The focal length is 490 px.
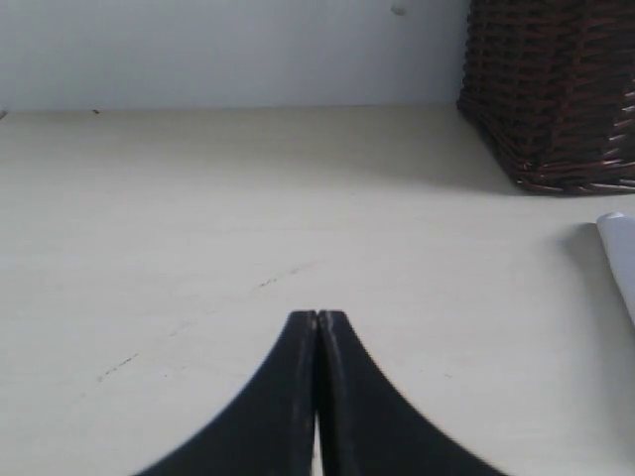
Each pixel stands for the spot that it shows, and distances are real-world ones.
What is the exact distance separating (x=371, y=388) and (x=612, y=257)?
1.285 feet

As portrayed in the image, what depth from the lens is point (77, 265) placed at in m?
0.396

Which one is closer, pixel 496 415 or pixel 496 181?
pixel 496 415

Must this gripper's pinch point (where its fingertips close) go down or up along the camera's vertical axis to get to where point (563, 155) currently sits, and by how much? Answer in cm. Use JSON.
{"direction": "up", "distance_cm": 8.9}

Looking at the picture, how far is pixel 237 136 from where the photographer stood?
23.27 inches

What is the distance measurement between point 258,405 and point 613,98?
0.462 metres

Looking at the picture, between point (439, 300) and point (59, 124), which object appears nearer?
point (439, 300)

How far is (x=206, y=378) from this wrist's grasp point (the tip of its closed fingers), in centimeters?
21.3

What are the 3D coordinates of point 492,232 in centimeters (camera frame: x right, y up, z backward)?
(15.6, -1.5, -43.1)

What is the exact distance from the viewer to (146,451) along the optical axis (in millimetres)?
270

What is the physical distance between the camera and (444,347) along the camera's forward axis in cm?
32.7

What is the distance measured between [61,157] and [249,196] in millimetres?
231

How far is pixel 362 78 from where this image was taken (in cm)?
65.6

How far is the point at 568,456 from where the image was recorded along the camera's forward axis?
0.878ft

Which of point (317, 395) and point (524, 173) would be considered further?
point (524, 173)

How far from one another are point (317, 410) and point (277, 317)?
0.253 m

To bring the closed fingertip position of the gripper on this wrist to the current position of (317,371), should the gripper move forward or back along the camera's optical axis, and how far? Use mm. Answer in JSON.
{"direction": "back", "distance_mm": 25}

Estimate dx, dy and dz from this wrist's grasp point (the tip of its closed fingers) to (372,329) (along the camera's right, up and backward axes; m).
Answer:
(0.038, -0.047, -0.220)

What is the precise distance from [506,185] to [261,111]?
327 mm

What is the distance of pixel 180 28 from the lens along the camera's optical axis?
1.974 feet

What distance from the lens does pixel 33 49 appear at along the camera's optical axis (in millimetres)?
604

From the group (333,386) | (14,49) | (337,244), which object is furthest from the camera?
(14,49)

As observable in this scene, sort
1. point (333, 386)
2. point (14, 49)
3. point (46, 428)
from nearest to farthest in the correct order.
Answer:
point (333, 386)
point (46, 428)
point (14, 49)

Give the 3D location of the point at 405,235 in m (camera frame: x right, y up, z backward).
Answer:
(0.079, -0.017, -0.428)

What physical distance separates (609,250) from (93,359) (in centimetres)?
40.0

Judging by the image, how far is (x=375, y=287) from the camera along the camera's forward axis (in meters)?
0.374

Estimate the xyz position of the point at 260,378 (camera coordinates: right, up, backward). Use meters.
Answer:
(-0.009, -0.028, -0.084)
